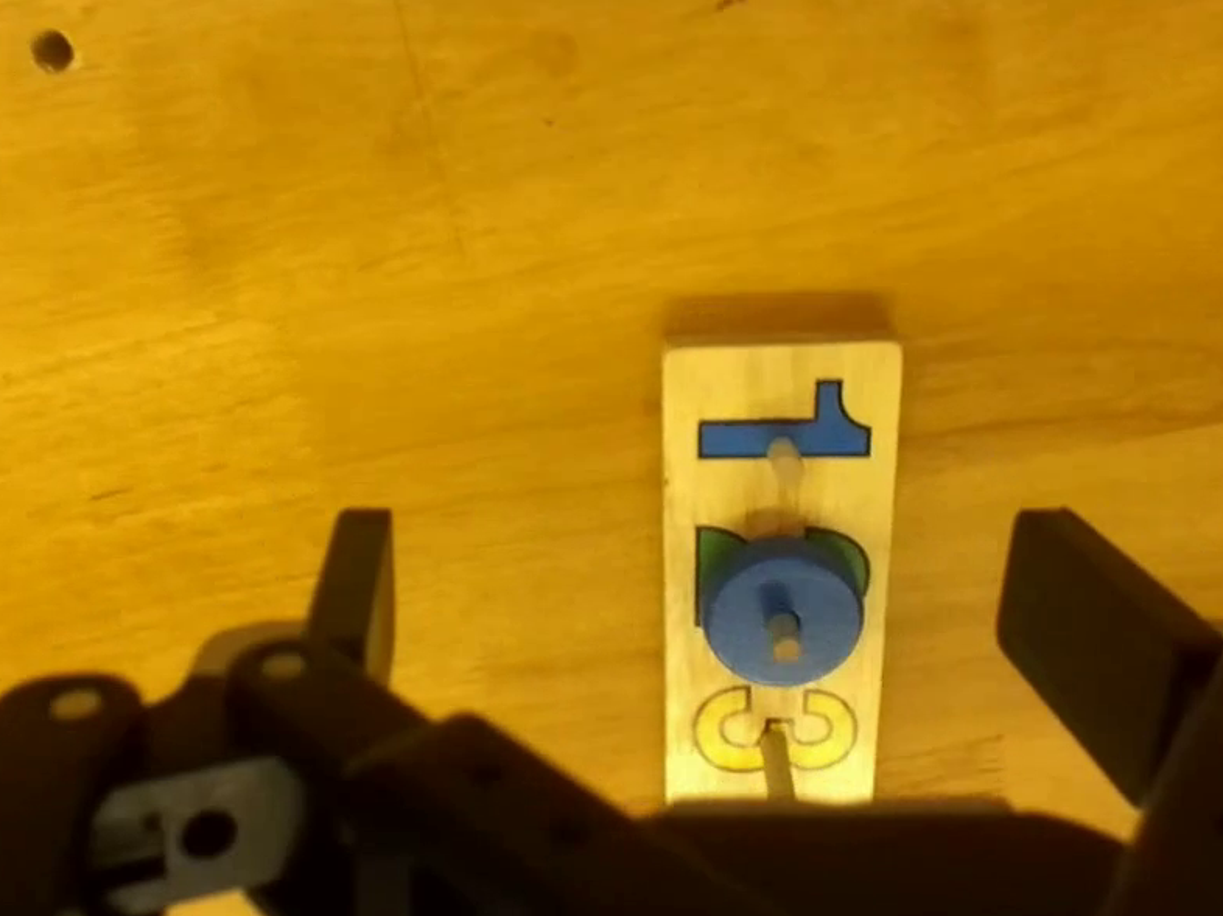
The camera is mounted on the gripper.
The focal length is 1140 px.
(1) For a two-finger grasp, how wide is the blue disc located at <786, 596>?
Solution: From the image, the width of the blue disc located at <786, 596> is estimated at 3.7 cm.
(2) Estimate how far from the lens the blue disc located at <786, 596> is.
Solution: By my estimate, the blue disc located at <786, 596> is 27.4 cm from the camera.
